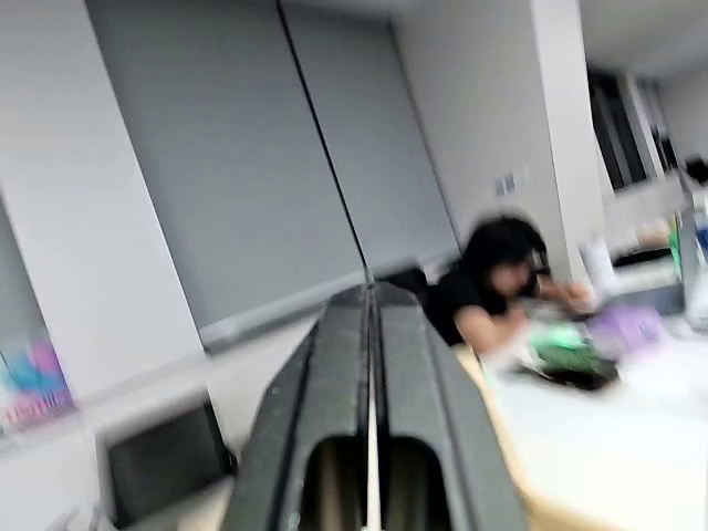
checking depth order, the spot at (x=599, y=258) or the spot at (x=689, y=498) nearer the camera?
I'd say the spot at (x=689, y=498).

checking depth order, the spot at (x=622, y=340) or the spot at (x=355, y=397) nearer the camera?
I'd say the spot at (x=355, y=397).

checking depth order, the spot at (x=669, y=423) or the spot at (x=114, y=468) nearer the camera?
I'd say the spot at (x=669, y=423).

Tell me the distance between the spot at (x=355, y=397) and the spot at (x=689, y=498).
approx 0.433 metres

